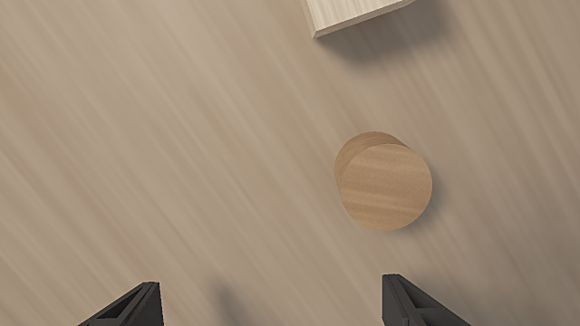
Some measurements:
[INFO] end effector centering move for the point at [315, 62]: 17mm to the right, then 86mm up
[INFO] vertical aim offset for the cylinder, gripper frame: 42mm up
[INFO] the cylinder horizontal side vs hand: Right
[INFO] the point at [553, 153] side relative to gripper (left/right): Right
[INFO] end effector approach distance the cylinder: 9mm
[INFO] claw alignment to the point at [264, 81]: 4mm to the left, then 79mm up
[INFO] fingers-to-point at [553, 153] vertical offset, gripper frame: 48mm up
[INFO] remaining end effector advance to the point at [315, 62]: 36mm
